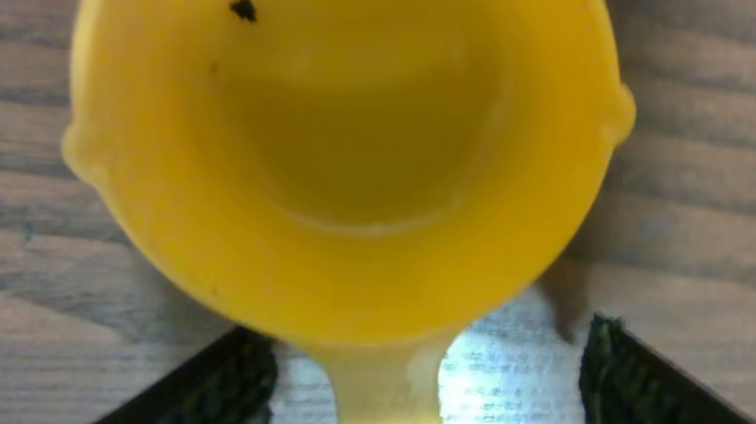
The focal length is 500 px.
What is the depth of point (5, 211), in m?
0.09
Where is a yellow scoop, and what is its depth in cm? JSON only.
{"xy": [355, 106], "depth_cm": 8.8}
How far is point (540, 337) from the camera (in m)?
0.11
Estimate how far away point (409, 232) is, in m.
0.09
